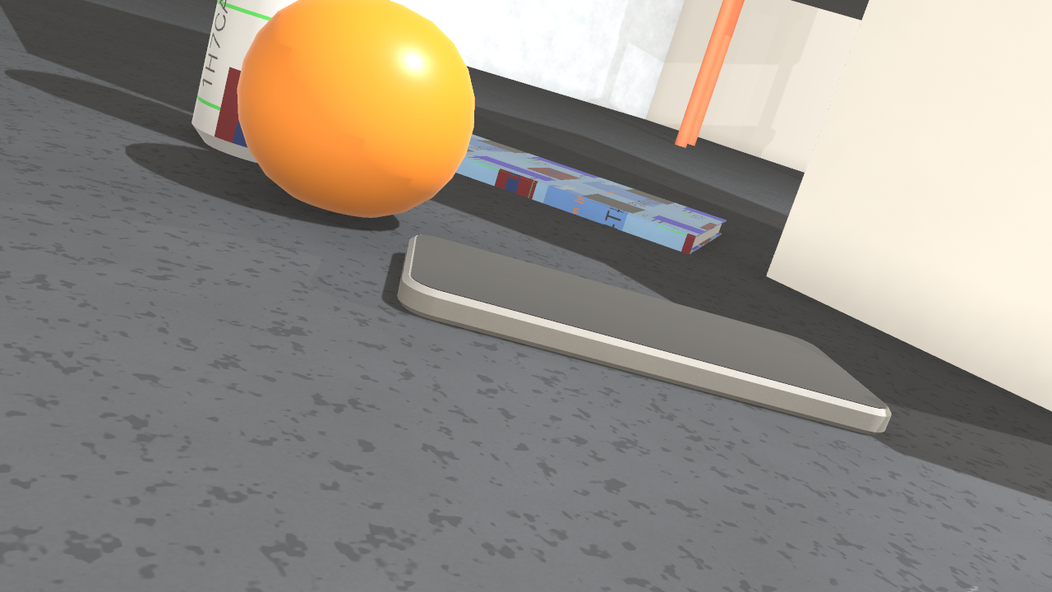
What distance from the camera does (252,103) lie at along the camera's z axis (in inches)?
11.93

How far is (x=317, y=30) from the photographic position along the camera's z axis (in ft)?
0.968

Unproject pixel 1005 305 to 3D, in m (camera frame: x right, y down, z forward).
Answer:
(0.207, 0.004, 0.401)

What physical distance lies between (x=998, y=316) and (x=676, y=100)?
152.03 inches

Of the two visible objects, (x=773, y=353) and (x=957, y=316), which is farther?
(x=957, y=316)

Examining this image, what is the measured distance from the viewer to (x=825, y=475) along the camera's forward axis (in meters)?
0.218

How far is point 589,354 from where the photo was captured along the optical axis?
24.9 centimetres

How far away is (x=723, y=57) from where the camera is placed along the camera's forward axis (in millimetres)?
2470

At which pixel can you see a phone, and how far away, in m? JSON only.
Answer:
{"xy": [632, 333], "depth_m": 0.260}

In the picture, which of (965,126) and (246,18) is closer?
(246,18)

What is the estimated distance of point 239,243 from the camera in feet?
0.849

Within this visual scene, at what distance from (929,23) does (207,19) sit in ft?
3.653

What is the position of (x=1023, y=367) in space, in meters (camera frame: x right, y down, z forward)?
(0.210, 0.030, 0.392)

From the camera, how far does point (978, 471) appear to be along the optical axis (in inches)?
10.28

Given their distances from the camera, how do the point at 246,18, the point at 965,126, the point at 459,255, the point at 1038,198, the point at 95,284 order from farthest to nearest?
1. the point at 965,126
2. the point at 1038,198
3. the point at 246,18
4. the point at 459,255
5. the point at 95,284

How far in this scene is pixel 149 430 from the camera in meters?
0.143

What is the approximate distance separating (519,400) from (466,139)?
5.76 inches

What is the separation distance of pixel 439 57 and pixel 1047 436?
25.3cm
